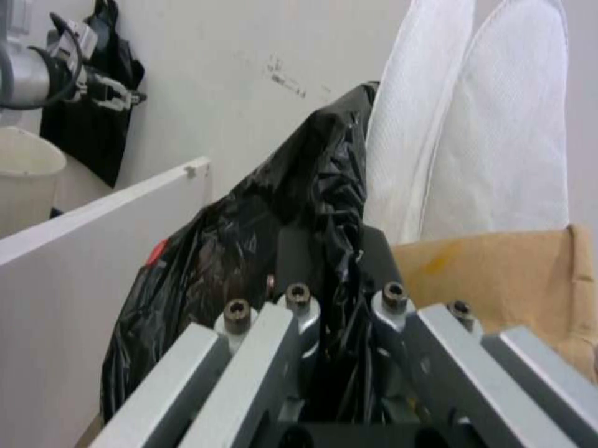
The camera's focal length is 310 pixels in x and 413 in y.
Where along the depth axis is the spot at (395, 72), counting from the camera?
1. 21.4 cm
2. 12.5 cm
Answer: 2
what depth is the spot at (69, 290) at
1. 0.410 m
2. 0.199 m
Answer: 1
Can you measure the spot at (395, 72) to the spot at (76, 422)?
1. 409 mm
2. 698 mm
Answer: 2
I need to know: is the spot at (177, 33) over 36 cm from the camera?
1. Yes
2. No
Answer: 1
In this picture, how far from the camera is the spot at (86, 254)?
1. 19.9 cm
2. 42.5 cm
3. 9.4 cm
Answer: 2
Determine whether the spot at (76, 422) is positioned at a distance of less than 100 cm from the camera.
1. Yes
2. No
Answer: 1
